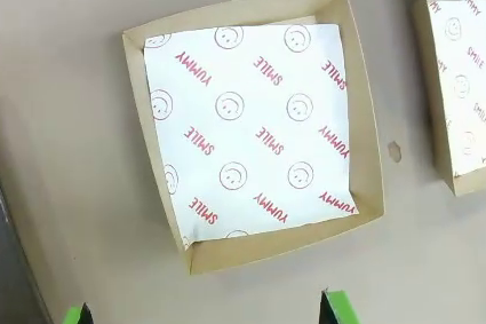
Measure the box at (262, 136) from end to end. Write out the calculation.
Actual span ≈ 15.1 cm
Edges: (231, 2), (288, 250)
Span in pixels = √((288 − 231)² + (250 − 2)²) = 254 px
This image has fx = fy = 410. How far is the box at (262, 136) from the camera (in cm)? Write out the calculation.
Distance = focal length × actual span / span in pixels = 410 × 15.1 / 254 = 24.4 cm
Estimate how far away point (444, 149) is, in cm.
25.4
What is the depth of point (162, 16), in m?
0.233
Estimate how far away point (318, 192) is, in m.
0.267
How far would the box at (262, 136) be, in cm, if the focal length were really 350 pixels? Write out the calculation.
Distance = focal length × actual span / span in pixels = 350 × 15.1 / 254 = 20.8 cm
